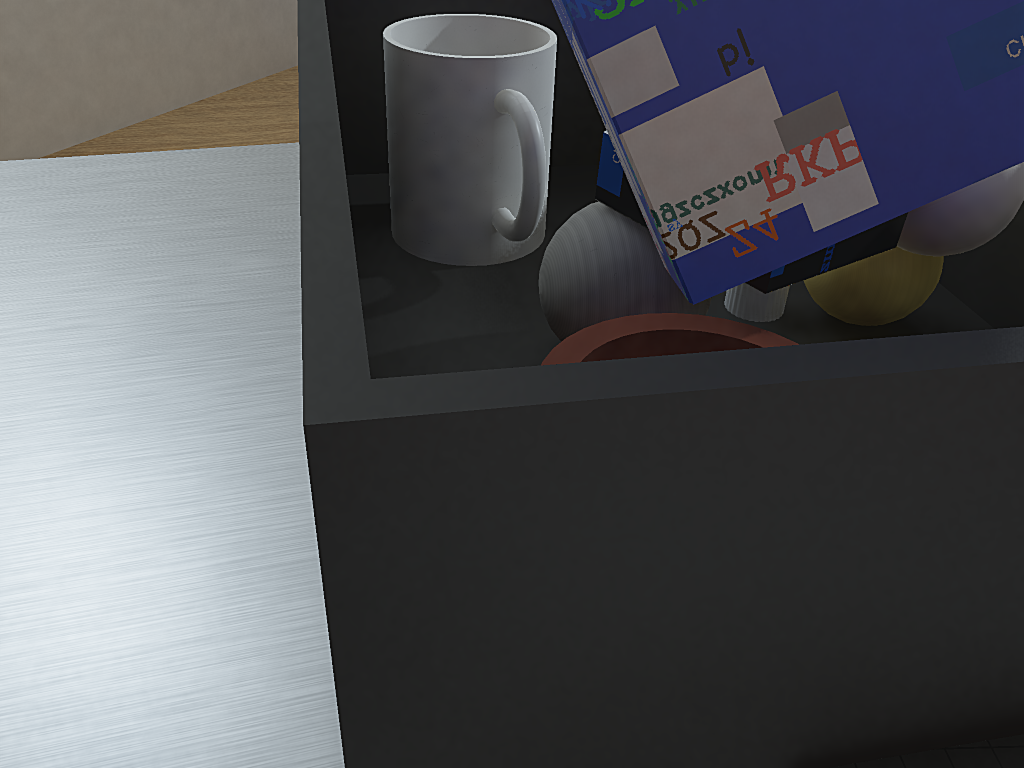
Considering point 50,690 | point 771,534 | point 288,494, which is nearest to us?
point 771,534

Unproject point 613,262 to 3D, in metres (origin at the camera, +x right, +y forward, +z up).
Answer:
(0.036, 0.318, 0.043)

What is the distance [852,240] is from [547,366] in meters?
0.184

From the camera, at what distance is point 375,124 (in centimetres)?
50.2

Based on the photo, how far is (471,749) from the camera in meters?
0.189

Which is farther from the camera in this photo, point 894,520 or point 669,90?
point 669,90

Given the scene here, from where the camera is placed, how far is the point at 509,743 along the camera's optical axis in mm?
190

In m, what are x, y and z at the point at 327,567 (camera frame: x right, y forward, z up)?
(-0.031, 0.151, -0.031)

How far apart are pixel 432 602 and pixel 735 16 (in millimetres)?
137

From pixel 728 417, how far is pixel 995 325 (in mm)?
306

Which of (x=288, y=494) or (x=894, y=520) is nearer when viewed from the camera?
(x=894, y=520)

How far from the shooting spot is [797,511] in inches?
6.54

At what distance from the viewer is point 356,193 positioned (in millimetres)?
494

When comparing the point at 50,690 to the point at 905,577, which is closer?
the point at 905,577

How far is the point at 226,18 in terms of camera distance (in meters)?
3.370

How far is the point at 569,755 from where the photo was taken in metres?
0.197

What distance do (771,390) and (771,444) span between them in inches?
0.47

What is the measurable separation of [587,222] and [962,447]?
18.7 cm

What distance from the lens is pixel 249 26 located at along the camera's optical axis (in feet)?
11.431

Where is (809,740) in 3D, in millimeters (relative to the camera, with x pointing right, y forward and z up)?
(71, 214, -85)

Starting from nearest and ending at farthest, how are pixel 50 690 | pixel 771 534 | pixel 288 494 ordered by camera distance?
1. pixel 771 534
2. pixel 50 690
3. pixel 288 494

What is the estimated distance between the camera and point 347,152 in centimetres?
50.8

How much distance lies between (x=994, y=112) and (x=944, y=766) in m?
0.157
